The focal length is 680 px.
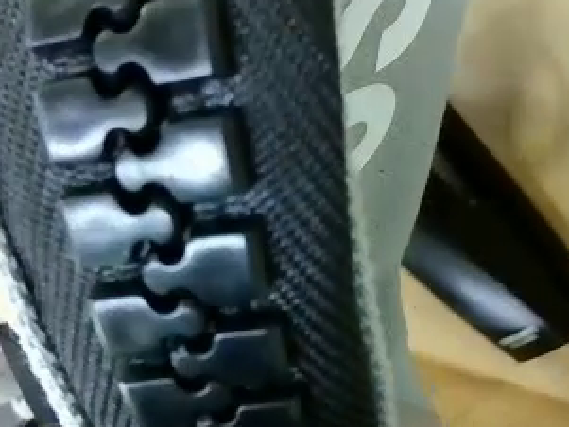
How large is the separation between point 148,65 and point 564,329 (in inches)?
8.68

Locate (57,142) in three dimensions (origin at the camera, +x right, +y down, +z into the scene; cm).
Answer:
(-1.8, -0.5, 5.2)

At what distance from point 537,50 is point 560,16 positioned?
0.60 inches

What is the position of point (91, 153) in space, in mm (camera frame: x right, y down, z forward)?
(-15, -5, 52)

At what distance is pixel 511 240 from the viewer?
0.769 feet

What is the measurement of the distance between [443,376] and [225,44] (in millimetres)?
281

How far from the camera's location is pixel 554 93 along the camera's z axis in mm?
221

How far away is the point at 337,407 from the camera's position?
65mm

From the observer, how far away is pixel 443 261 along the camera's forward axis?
0.23m

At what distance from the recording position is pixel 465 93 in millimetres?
241

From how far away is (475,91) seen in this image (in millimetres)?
238

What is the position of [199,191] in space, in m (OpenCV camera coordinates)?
(-0.006, -0.002, 0.052)

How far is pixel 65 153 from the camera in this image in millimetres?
52

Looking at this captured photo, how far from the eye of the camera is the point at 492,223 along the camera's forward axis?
234mm

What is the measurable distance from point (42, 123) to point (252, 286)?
0.070ft

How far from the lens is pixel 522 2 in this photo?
21.1cm
